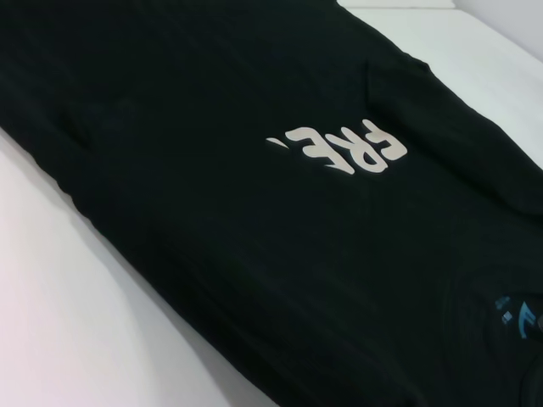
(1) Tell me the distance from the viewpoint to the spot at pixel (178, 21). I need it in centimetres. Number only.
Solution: 44.4
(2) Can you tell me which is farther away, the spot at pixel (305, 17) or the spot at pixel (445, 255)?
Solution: spot at pixel (305, 17)
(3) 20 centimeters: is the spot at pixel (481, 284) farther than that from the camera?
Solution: yes
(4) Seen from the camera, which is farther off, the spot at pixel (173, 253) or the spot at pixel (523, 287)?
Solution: spot at pixel (523, 287)
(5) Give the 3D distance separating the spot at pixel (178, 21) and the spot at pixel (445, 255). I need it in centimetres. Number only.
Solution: 28.9
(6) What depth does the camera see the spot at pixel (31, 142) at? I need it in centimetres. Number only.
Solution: 27.7
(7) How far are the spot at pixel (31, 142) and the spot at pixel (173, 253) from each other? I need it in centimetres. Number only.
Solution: 10.1
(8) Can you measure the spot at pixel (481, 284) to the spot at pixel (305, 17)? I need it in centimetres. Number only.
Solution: 35.4
